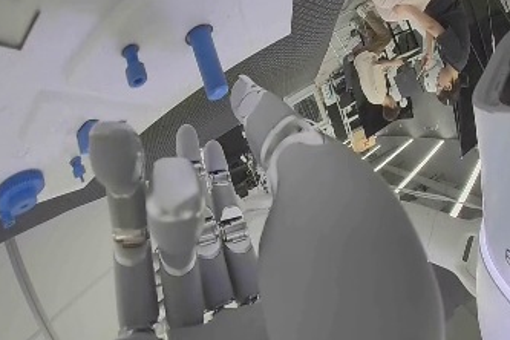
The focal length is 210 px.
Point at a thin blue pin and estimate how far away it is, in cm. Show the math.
Location: (199, 39)
Opposite edges: (196, 26), (216, 98)
Size in the image = √((216 − 196)² + (98 − 26)²) = 75 px
Real size ≈ 4.6 cm
Distance from the camera = focal length × real size / size in the image = 210 × 4.6 / 75 = 12.9 cm
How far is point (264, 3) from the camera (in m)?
0.146
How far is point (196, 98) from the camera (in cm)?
26.5
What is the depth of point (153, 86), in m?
0.163
